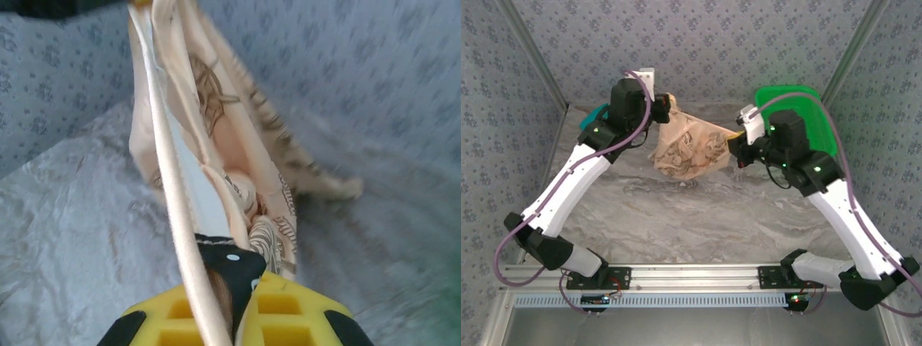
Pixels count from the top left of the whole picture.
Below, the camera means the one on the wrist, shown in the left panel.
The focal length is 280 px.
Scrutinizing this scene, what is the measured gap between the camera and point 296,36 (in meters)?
0.605

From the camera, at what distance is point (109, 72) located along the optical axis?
0.761 metres

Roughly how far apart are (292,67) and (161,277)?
0.536 meters

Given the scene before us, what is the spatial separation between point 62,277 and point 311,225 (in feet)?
1.439

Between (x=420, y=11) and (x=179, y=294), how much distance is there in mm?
550

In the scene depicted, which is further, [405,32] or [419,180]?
[419,180]

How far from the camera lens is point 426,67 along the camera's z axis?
475mm

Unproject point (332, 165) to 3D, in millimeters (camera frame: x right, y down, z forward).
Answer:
(205, -15, 569)

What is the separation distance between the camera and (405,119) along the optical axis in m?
0.557

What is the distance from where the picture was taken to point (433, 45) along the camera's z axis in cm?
44.8

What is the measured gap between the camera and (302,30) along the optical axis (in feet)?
1.921

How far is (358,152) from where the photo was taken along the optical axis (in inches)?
23.06

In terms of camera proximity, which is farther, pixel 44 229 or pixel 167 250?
pixel 44 229

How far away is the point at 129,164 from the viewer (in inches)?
24.64

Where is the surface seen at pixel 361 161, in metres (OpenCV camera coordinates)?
(0.263, -0.023, 0.569)

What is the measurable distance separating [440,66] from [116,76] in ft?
2.449

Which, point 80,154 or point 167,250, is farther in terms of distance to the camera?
point 80,154

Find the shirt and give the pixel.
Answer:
(238, 155)

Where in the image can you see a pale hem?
(173, 180)
